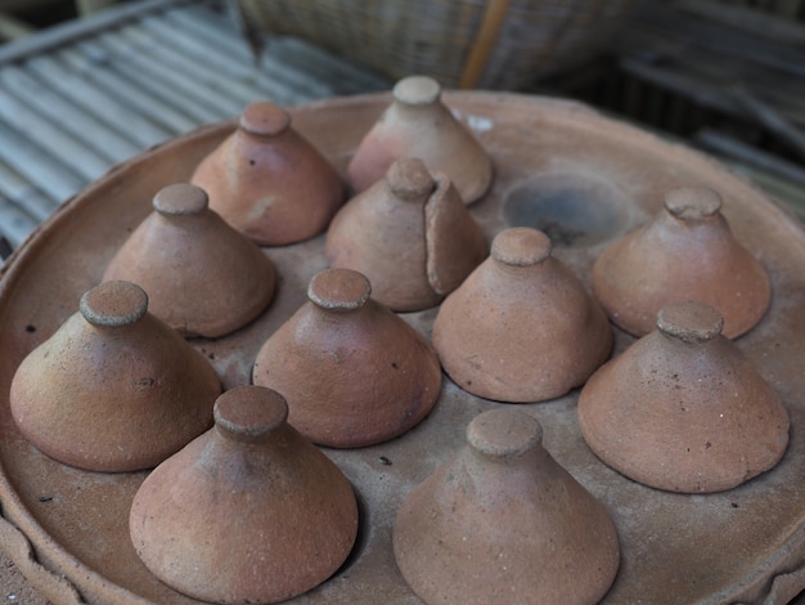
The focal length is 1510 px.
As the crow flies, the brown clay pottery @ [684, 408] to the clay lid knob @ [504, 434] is 8.8 centimetres.
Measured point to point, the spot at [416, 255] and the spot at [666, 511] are 17.1 centimetres apart.
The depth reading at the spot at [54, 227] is 75.2 centimetres.
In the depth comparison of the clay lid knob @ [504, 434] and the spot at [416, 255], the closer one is the clay lid knob @ [504, 434].
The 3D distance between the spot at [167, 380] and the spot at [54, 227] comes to 15.3 centimetres.
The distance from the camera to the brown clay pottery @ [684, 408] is 62.1 centimetres.
